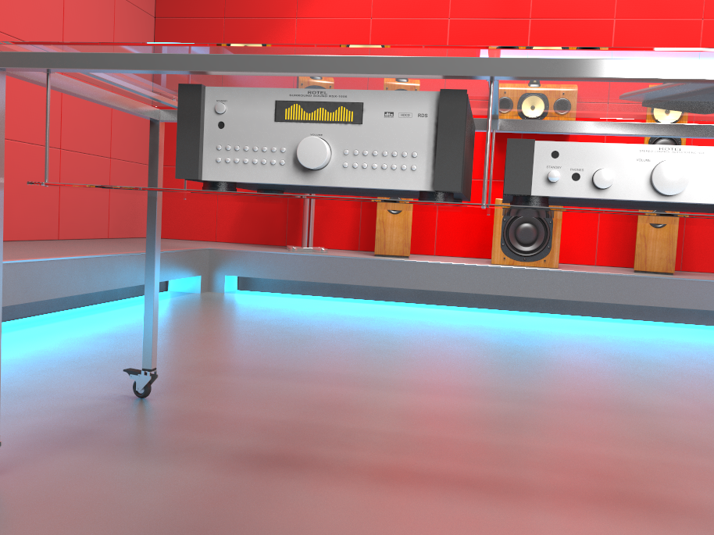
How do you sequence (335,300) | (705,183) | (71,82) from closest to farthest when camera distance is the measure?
(705,183) → (71,82) → (335,300)

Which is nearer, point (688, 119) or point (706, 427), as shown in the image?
point (688, 119)

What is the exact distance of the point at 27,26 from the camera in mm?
3526

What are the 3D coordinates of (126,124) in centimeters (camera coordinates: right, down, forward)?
(-148, -92, 450)

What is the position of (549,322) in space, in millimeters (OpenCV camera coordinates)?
(946, 272, 3381)

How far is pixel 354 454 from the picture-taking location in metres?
1.33

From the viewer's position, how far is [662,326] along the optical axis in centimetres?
346

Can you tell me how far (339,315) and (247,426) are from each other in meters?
1.78

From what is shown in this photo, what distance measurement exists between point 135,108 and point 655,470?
4.21 ft

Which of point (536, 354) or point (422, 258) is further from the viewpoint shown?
point (422, 258)

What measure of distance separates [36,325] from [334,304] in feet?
5.04

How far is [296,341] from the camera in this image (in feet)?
8.23

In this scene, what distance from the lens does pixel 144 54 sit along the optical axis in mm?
1022

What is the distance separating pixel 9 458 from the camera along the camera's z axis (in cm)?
122

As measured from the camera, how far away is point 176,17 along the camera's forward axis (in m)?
4.72

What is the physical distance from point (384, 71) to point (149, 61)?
0.35m

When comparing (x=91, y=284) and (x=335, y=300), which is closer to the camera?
(x=91, y=284)

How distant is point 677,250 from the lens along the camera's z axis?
13.7 feet

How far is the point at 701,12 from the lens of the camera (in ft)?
13.3

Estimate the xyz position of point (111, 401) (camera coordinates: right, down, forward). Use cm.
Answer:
(-57, 31, 162)

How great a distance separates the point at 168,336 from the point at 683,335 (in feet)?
7.55

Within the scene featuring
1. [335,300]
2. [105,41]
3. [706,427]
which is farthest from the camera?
[105,41]

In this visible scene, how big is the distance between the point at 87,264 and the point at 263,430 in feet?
5.33
